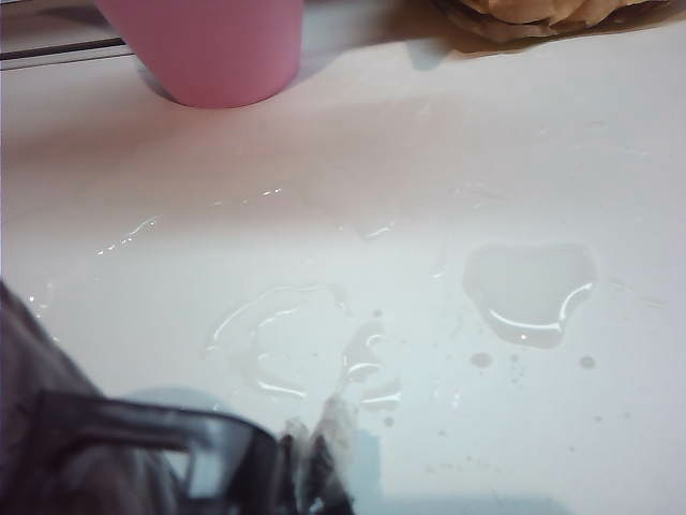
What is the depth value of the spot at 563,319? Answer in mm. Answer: 150 mm.
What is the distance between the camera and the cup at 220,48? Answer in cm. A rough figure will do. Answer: 25 cm.
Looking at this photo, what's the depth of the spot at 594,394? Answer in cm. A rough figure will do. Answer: 13 cm.
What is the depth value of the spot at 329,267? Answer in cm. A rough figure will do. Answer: 18 cm.
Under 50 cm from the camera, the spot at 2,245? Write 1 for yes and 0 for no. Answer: 1
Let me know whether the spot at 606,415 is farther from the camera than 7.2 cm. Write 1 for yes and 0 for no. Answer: 1
